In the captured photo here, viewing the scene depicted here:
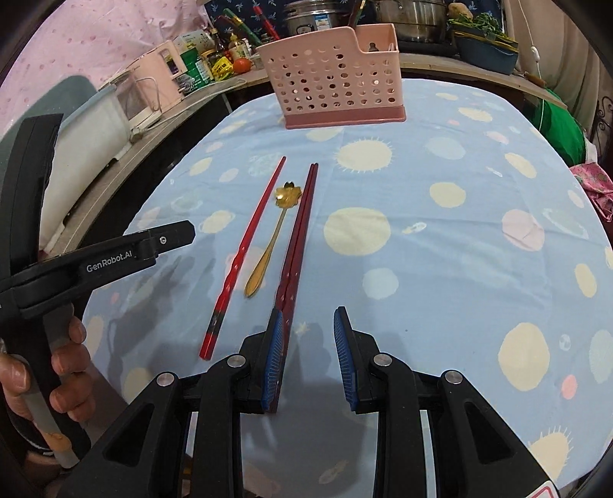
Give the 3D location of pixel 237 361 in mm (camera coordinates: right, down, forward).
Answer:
(-25, 37, 76)

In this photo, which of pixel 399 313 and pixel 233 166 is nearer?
pixel 399 313

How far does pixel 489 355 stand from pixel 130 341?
0.30 metres

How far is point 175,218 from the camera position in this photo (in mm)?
272

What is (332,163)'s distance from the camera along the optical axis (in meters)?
0.25

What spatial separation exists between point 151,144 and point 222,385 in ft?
1.65

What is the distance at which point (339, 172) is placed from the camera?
235 millimetres

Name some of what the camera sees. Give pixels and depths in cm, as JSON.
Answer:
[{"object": "bright red chopstick", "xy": [243, 247], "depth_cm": 20.8}, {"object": "gold flower-bowl spoon", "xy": [278, 225], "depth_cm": 21.4}, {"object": "pink perforated utensil holder", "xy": [332, 86], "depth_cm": 26.1}]

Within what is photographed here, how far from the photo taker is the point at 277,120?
14.68 inches

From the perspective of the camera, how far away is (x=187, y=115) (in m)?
0.44

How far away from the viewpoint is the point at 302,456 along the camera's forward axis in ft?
0.34

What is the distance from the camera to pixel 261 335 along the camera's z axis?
0.10 m

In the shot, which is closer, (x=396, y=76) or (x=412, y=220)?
(x=412, y=220)

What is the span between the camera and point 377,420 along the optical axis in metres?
0.11

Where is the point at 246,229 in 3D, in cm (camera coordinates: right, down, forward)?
(-5.8, -2.7, 22.1)

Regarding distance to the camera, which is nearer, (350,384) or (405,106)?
(350,384)

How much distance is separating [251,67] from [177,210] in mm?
896

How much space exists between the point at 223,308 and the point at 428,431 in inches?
6.60
